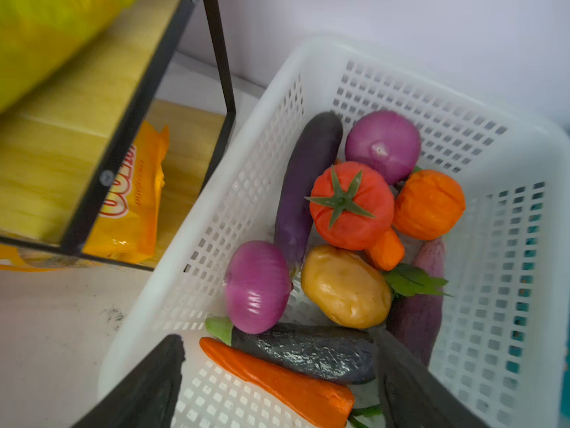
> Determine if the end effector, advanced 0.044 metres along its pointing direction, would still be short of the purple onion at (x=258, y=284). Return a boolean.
True
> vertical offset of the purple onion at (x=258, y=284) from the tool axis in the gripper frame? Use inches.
2.1 inches down
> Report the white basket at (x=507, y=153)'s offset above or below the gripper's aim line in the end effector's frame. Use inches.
1.0 inches up
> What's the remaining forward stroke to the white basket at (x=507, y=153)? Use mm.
About 169 millimetres
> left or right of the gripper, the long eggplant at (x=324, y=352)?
Right
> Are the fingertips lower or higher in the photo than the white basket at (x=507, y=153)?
Lower
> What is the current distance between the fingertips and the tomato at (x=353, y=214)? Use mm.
About 135 millimetres
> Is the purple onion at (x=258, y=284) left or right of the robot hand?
Left
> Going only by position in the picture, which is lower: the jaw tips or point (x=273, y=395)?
Point (x=273, y=395)
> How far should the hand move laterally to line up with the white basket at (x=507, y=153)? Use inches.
9.2 inches right
